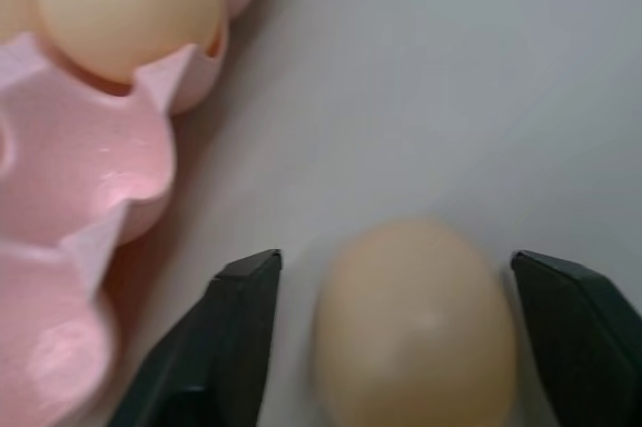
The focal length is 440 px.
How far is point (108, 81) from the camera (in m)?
0.116
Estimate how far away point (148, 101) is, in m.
0.104
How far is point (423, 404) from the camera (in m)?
0.075
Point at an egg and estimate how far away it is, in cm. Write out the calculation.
Position in the image: (414, 327)
Opposite edges: (315, 354), (514, 344)
Span in pixels = √((514 − 315)² + (354 − 344)²) = 199 px
Actual span ≈ 3.9 cm
Depth = focal length × actual span / span in pixels = 440 × 3.9 / 199 = 8.6 cm
